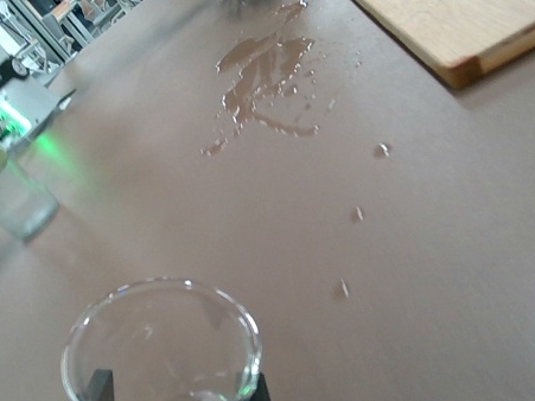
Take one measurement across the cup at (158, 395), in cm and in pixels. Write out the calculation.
True size ≈ 5.1 cm
Edge pixels: (69, 395), (250, 395)
Apparent size = 250 - 69 = 181 px
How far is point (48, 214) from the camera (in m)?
0.57
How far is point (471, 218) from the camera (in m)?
0.21
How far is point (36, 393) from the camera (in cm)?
32.8
